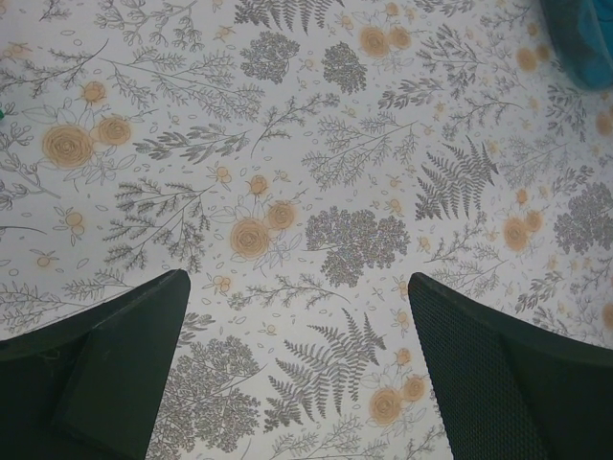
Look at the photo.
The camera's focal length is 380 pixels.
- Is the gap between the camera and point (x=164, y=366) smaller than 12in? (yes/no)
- yes
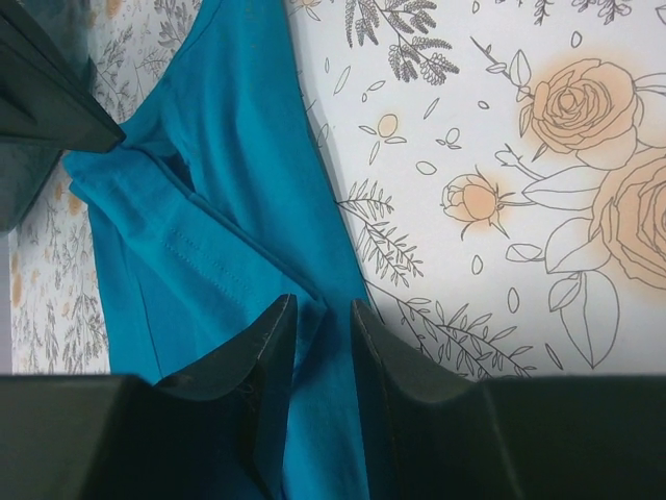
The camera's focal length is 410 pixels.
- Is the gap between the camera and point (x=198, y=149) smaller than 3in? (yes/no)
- no
